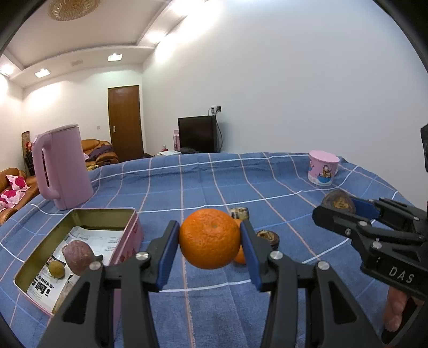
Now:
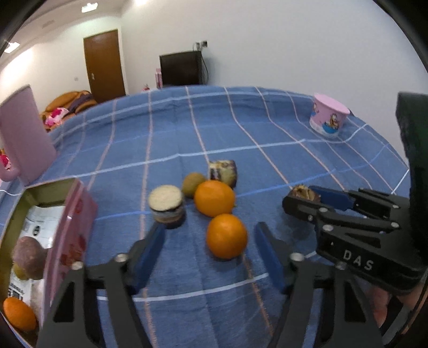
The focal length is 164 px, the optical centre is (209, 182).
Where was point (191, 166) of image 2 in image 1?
hidden
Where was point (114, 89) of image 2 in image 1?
[133, 145]
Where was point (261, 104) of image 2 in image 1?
[267, 166]
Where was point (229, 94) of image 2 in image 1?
[242, 159]
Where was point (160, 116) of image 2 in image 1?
[188, 176]
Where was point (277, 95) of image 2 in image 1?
[280, 158]
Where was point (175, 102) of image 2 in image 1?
[200, 165]
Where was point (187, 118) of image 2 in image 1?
[210, 179]
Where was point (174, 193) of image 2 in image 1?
hidden
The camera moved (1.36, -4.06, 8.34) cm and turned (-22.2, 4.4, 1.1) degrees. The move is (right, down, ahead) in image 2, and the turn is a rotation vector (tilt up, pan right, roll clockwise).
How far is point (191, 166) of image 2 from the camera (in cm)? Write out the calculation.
Same point in image 1: hidden, so can't triangulate
Depth ≈ 22.1 cm
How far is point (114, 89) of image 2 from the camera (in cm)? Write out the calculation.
Same point in image 1: (133, 145)
Lens distortion: too large to triangulate
Depth ≈ 310.4 cm
